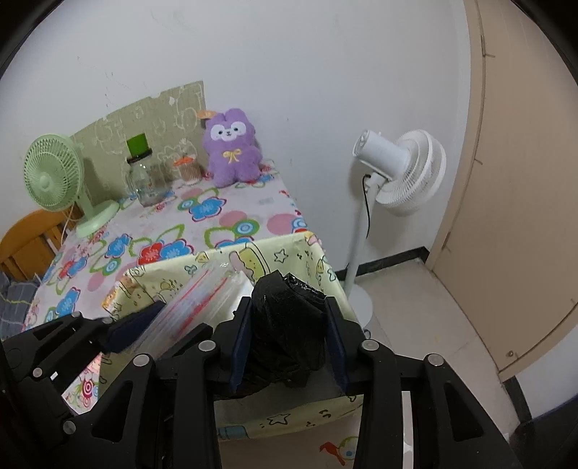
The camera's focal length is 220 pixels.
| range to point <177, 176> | 604 mm. |
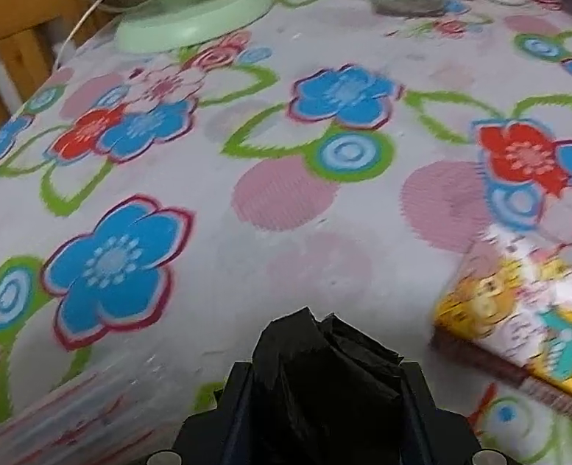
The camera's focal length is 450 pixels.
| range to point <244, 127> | 279 mm. |
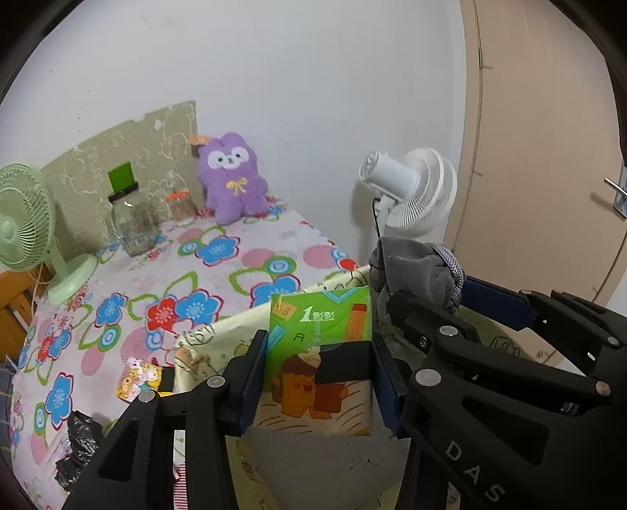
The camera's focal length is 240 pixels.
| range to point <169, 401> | 64 mm. |
